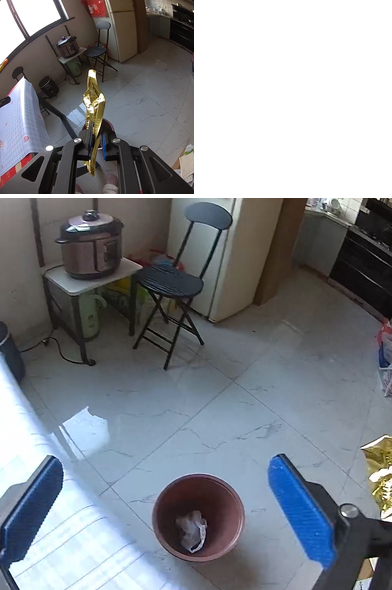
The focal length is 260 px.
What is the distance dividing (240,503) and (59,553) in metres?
0.597

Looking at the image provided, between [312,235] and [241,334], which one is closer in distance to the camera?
[241,334]

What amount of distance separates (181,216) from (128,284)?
0.516 meters

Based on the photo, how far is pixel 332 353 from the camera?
1.673 meters

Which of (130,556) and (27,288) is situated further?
(27,288)

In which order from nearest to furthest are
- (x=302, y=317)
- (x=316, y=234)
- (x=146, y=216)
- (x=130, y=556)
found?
(x=130, y=556) < (x=146, y=216) < (x=302, y=317) < (x=316, y=234)

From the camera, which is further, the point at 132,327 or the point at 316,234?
the point at 316,234

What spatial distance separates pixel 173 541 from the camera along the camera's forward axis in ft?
2.348

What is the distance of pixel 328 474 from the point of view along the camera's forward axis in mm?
1076

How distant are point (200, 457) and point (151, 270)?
85.1 centimetres

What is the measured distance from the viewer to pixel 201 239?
1.225m

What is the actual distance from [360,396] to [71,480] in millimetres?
1746

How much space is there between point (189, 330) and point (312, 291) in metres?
1.672

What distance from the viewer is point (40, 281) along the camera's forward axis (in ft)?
3.473

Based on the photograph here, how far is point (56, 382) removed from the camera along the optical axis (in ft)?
3.606

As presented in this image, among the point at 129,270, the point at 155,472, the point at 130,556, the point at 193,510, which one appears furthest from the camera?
the point at 129,270

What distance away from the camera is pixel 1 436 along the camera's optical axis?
211 mm

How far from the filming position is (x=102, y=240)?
32.16 inches

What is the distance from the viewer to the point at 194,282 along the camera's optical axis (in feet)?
3.415

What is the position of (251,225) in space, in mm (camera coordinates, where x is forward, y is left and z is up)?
(1126, -319, 883)

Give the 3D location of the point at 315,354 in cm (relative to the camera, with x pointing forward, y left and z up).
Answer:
(161.0, -82.3, 26.0)

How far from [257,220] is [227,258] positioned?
0.965 feet

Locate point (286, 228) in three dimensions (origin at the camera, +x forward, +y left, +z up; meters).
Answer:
(1.371, -0.634, 1.078)
